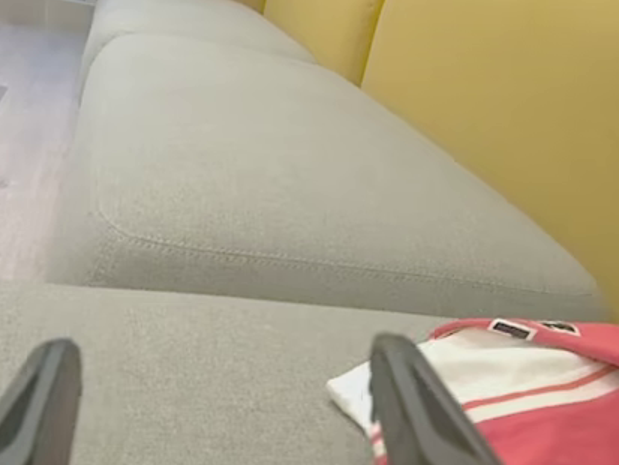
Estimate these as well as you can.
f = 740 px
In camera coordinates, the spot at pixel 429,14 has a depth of 135.8 centimeters.
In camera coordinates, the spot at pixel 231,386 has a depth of 37.6 centimeters.
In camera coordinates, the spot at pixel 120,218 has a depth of 64.9 centimeters.
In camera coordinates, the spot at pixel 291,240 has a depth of 67.4 centimeters.
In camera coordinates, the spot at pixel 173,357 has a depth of 38.9 centimeters.
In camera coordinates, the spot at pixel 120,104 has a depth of 96.1 centimeters.
